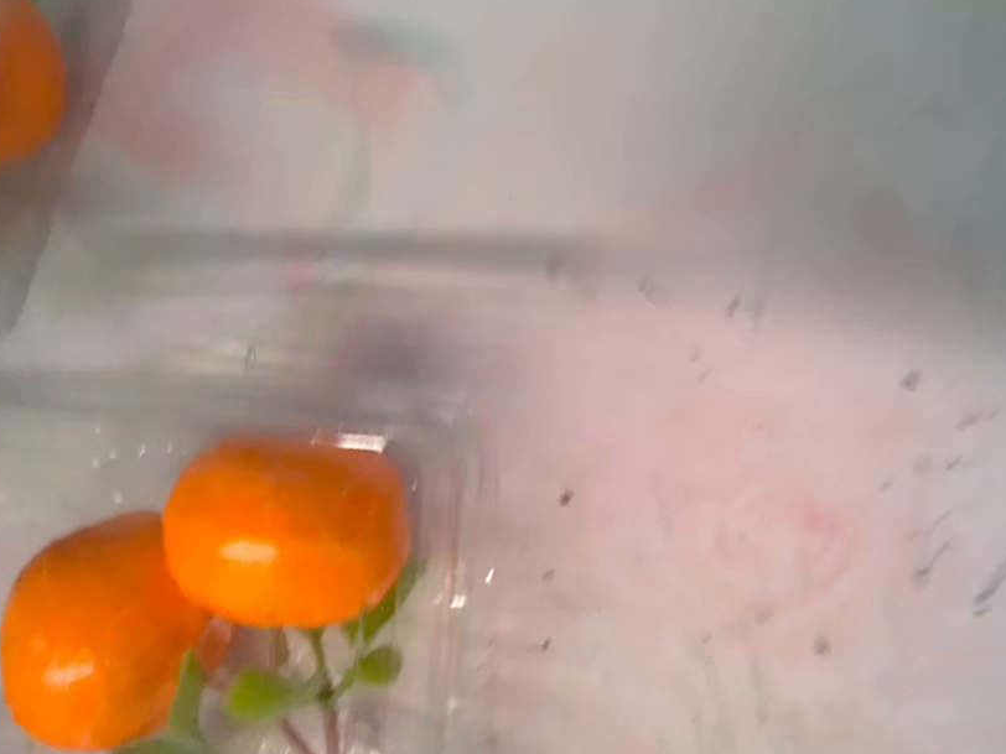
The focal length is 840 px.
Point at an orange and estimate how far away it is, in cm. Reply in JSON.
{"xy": [286, 518], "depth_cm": 21.3}
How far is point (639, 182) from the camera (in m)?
0.26
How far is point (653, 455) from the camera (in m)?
0.24
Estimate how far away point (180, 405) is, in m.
0.30
